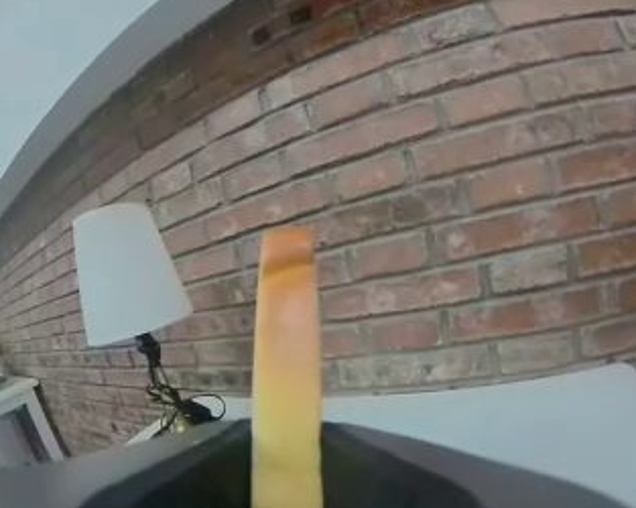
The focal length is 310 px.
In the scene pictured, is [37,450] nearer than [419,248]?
No

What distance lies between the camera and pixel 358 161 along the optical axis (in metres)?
0.428

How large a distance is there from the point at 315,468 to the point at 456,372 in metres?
0.397

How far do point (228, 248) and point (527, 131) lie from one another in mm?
481

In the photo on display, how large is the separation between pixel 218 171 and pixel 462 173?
382 millimetres

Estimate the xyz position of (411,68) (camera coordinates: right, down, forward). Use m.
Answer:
(0.129, -0.255, 0.385)

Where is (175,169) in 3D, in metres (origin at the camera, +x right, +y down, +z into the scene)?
(-0.264, -0.161, 0.537)

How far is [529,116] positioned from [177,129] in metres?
0.564

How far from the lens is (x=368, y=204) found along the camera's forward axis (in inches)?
16.90

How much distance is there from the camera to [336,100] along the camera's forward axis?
42.6 cm

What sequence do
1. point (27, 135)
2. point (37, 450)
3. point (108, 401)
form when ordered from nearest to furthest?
point (27, 135)
point (108, 401)
point (37, 450)

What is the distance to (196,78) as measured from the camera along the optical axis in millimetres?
497

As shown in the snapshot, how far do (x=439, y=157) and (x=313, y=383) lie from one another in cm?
37.6

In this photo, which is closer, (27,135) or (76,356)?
(27,135)

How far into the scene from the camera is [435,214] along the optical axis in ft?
1.314

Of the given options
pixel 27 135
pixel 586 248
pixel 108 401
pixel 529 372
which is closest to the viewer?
pixel 586 248

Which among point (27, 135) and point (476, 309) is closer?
point (476, 309)

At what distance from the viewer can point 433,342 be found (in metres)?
0.419

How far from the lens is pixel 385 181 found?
418mm

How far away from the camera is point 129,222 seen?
13.95 inches

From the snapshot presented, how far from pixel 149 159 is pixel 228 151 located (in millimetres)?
197

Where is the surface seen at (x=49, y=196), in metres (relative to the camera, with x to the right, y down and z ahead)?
(-0.770, -0.181, 0.708)

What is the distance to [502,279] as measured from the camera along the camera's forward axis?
0.379 m
